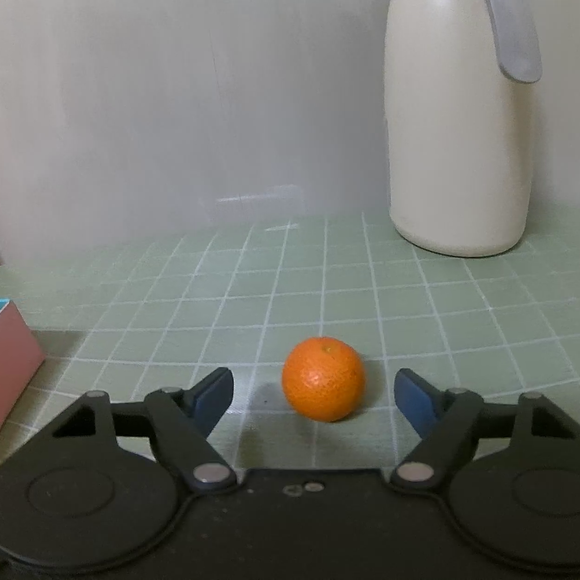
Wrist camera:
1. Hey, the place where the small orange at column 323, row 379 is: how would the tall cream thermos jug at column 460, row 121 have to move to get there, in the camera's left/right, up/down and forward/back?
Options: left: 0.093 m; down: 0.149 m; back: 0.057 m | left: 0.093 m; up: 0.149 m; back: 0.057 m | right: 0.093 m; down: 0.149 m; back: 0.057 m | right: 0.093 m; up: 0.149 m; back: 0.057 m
left: 0.093 m; down: 0.149 m; back: 0.057 m
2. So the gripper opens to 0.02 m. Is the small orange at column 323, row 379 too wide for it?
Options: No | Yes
Yes
